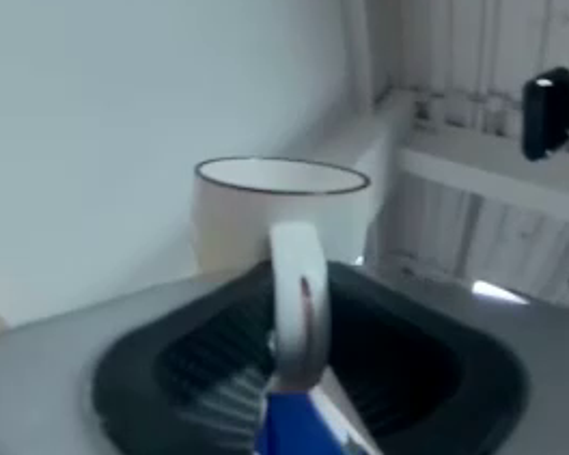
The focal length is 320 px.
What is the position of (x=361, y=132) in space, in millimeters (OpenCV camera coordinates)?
(393, -465, 1575)

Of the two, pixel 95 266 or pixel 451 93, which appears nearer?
pixel 95 266

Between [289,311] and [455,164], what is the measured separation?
1.77 meters

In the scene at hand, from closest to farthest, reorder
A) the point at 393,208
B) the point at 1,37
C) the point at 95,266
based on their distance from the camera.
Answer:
the point at 1,37
the point at 95,266
the point at 393,208

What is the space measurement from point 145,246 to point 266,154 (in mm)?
583

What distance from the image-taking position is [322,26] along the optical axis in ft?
3.90

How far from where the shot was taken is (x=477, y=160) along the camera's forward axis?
1561mm

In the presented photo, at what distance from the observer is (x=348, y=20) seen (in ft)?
4.14

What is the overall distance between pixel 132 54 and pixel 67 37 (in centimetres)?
18.1

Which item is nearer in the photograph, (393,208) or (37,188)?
(37,188)

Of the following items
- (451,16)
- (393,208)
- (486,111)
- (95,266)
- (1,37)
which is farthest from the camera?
(393,208)

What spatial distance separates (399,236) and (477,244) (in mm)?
684

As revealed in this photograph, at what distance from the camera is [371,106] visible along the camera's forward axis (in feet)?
5.20

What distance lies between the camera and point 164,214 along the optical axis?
107.3cm

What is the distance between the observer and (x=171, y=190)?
41.35 inches

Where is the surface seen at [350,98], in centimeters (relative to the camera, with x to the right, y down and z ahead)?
(35.1, -65.7, 157.5)

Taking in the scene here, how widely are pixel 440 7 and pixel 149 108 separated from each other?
1459 mm

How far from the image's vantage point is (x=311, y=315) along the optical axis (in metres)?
0.11

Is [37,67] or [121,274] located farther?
[121,274]

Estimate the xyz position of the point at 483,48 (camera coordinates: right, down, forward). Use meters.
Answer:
(1.027, -0.823, 1.302)

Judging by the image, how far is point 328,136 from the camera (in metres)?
1.58

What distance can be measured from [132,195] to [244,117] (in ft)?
1.57

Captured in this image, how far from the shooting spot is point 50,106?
65.9 centimetres
